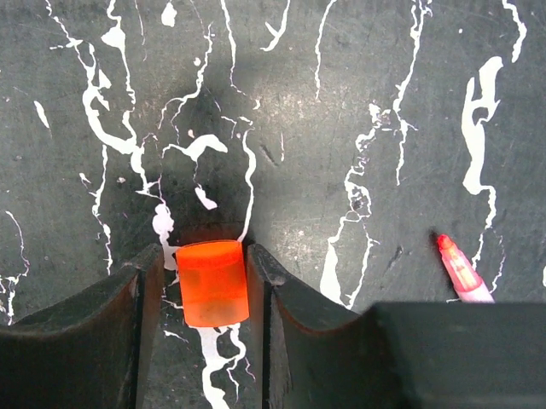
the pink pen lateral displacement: 0.106m right
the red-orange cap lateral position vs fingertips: 0.003m right
